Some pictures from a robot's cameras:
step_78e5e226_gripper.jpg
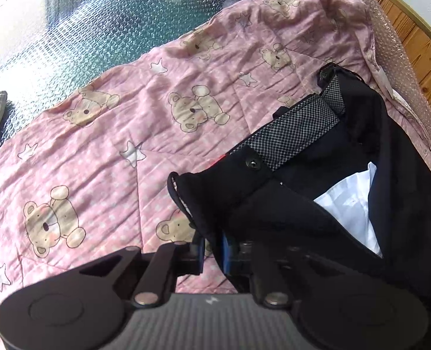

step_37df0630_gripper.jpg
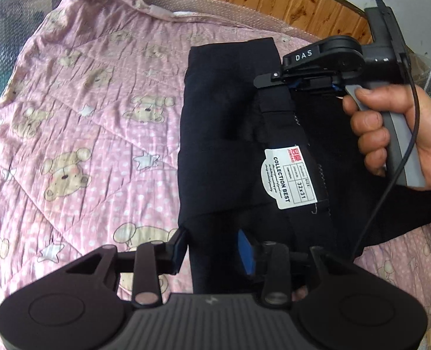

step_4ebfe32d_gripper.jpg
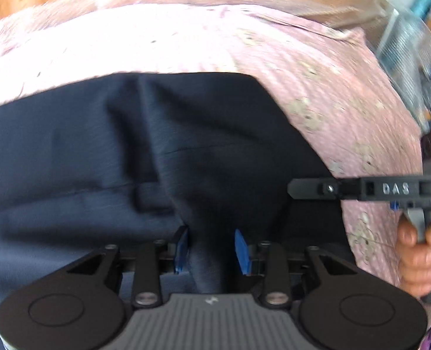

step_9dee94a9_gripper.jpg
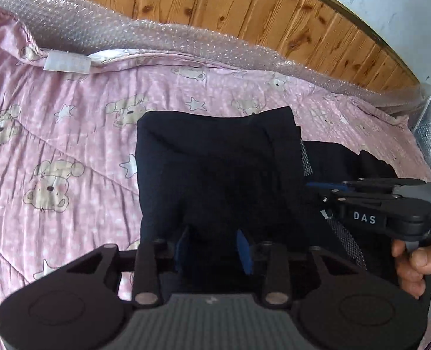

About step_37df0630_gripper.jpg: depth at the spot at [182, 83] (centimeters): 31
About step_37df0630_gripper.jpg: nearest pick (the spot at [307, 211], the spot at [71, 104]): spot at [307, 211]
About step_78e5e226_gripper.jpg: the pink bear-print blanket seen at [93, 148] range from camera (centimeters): 18
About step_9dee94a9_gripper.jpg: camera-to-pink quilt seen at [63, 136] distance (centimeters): 19
